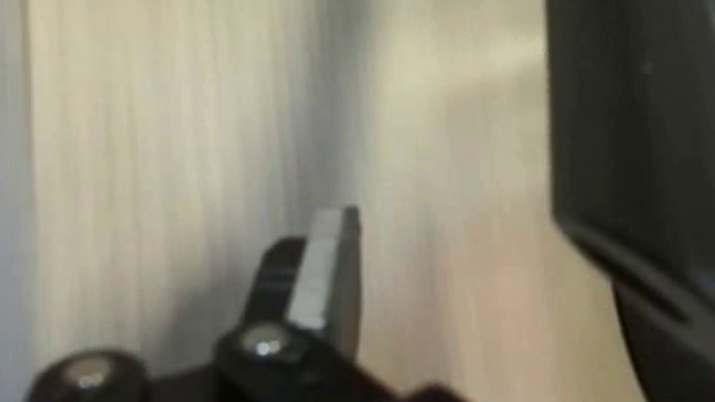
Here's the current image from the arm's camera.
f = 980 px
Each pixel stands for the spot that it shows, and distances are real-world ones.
The straight-line distance between the spot at <237, 68> and the spot at <444, 207> is 0.08 m.
The straight-line distance between the spot at <326, 254> and the spot at <261, 63> is 0.06 m.
The straight-line distance between the spot at <594, 231> and the spot at <382, 265> is 0.09 m.
Looking at the spot at <261, 63> and the spot at <600, 226>, the camera sits closer to the spot at <600, 226>.
The camera sees the spot at <594, 231> at a depth of 0.13 m.
From the viewpoint of this photo, the spot at <326, 254> is 0.14 m away.
Measured from the camera, the spot at <444, 207> is 0.25 m away.
As for the spot at <382, 265> and the spot at <237, 68>, the farther away is the spot at <382, 265>.
